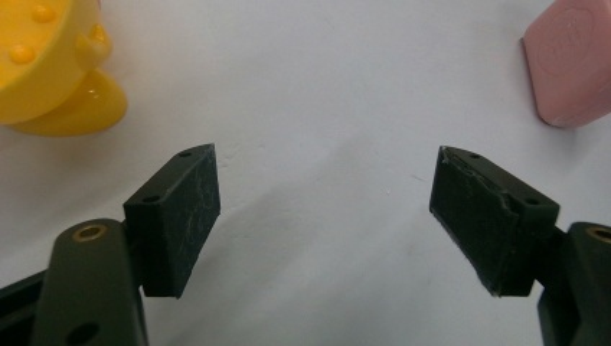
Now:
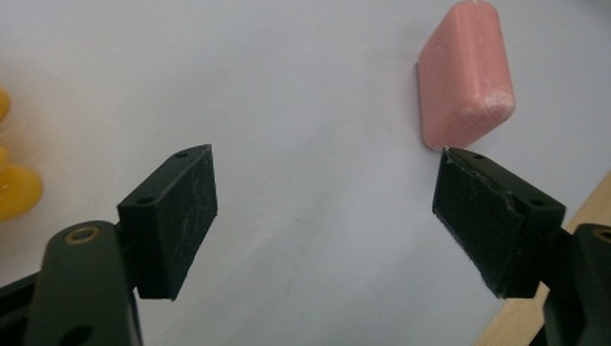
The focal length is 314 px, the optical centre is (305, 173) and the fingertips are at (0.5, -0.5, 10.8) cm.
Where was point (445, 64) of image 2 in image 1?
[583, 26]
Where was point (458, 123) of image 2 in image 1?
[608, 84]
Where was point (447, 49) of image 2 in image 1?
[588, 11]
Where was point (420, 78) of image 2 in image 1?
[528, 51]
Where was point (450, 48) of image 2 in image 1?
[592, 9]
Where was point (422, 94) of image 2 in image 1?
[537, 65]
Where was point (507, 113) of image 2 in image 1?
out of view
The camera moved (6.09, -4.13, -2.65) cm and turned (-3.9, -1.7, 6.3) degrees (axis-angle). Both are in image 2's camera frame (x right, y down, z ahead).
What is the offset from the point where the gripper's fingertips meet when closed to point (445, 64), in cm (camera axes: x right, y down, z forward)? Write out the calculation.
In image 1: (583, 26)
Lens distortion: small
With the camera's turn undone = (583, 26) rotated by (3.9, 1.7, -6.3) degrees = (591, -38)
Shift in x = 591 − 445 = 146 px
Pixels from centre = 591 − 305 = 286 px
Depth = (focal length × move right − pixels from centre × move ahead) / shift = (314 × 6.09 − 286 × (-2.65)) / 146 = (1912.26 − (-757.9)) / 146 = 2670.16 / 146 = 18.3 cm
Right of the camera = (x − centre x) × depth / focal length = (445 − 305) × 18.3 / 314 = 8.2 cm
Down from the camera = (y − centre y) × depth / focal length = (64 − 173) × 18.3 / 314 = -6.4 cm
From the fingertips = (right, down, depth) − fingertips = (8.2, -6.4, 18.3) − (0.5, -0.5, 10.8) = (7.7, -5.9, 7.5) cm
Between the fingers? no
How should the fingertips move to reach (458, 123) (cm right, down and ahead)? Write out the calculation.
In image 1: (608, 84)
Lens distortion: small
With the camera's turn undone = (608, 84) rotated by (3.9, 1.7, -6.3) degrees = (621, 22)
Shift in x = 621 − 458 = 163 px
Pixels from centre = 621 − 305 = 316 px
Depth = (focal length × move right − pixels from centre × move ahead) / shift = (314 × 6.09 − 316 × (-2.65)) / 163 = (1912.26 − (-837.4)) / 163 = 2749.66 / 163 = 16.9 cm
Right of the camera = (x − centre x) × depth / focal length = (458 − 305) × 16.9 / 314 = 8.2 cm
Down from the camera = (y − centre y) × depth / focal length = (123 − 173) × 16.9 / 314 = -2.7 cm
From the fingertips = (right, down, depth) − fingertips = (8.2, -2.7, 16.9) − (0.5, -0.5, 10.8) = (7.7, -2.2, 6.1) cm
Between the fingers? no
